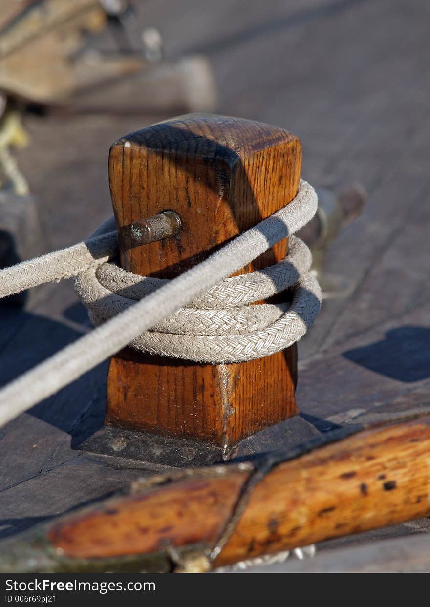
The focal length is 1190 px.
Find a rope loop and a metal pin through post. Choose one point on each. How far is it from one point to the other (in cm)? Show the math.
Rope loop: pixel (215, 309), depth ≈ 90.8 cm
Metal pin through post: pixel (156, 227), depth ≈ 89.3 cm
Gap across the image ≈ 7.6 cm
Depth gap = 90.8 - 89.3 = 1.5 cm
Distance = sqrt(gap across the image^2 + depth gap^2) = sqrt(7.6^2 + 1.5^2) = 7.7 cm
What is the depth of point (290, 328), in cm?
92.4
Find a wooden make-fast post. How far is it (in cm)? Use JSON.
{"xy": [210, 217], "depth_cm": 90.0}
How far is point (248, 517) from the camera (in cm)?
78.4
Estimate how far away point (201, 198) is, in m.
0.894
